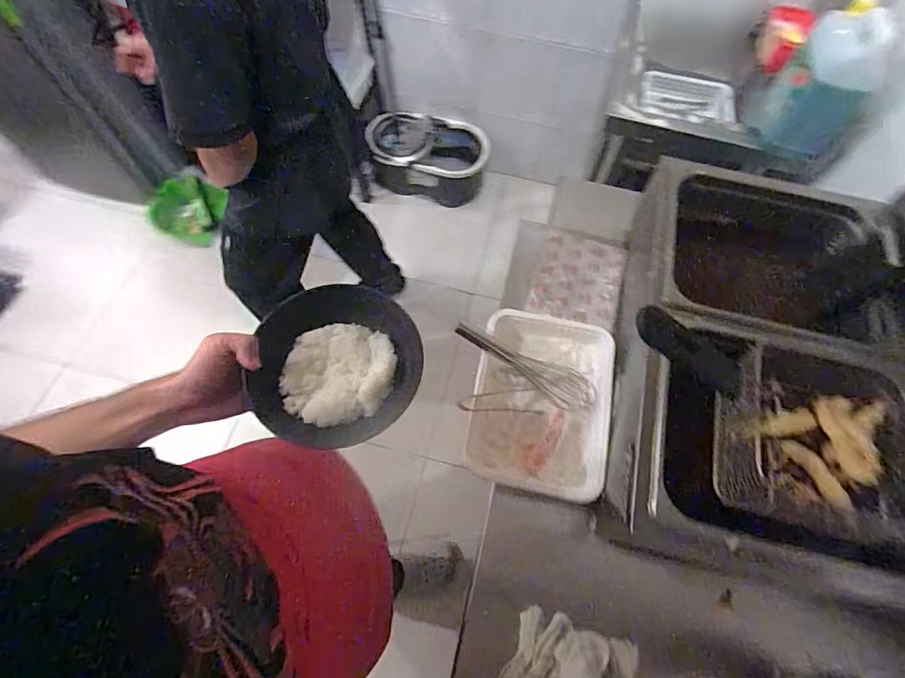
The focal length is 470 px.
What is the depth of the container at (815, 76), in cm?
95.0
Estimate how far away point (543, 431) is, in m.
0.689
